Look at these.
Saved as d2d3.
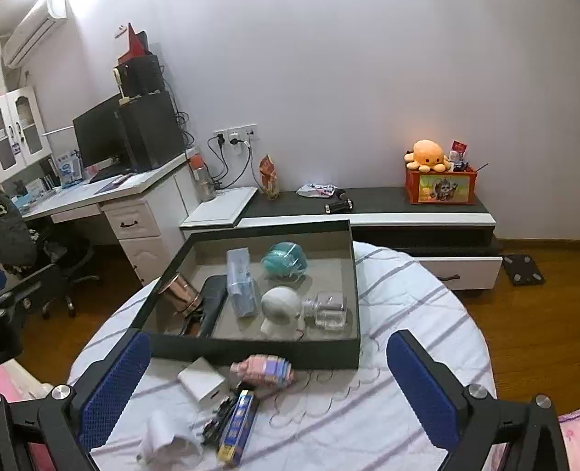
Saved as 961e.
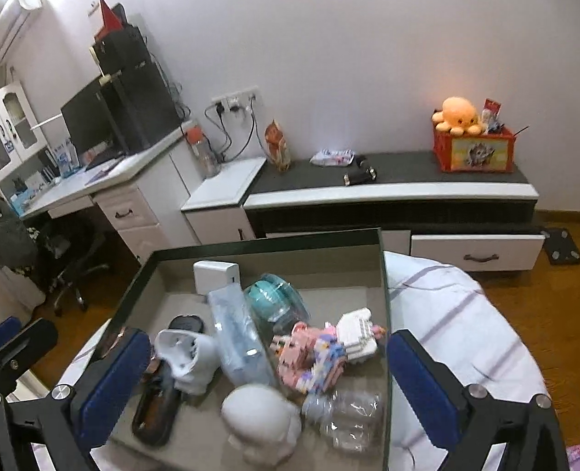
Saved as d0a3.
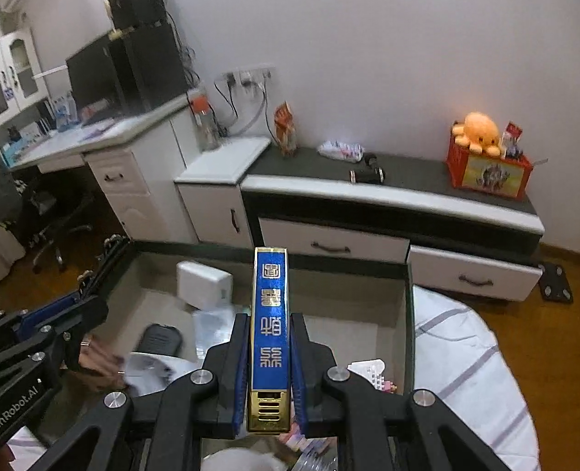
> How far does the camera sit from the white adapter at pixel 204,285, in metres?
Approximately 0.245 metres.
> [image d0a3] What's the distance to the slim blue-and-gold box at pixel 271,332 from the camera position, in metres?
Approximately 0.101 metres.
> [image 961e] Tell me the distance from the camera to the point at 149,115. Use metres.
Approximately 1.058 metres.
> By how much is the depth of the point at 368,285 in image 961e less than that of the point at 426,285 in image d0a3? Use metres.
0.726 metres.
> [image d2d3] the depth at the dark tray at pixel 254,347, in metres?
Approximately 0.274 metres.
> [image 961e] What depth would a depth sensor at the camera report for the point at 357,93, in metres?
Approximately 1.070 metres.
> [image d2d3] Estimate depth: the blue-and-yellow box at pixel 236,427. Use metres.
Approximately 0.221 metres.
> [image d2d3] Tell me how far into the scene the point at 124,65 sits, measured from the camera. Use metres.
Approximately 1.009 metres.
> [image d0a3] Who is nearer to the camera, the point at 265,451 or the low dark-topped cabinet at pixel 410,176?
The point at 265,451.
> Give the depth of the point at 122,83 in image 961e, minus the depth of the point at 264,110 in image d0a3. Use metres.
-0.295 metres.
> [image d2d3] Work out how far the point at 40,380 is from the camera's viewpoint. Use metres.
Approximately 0.998 metres.
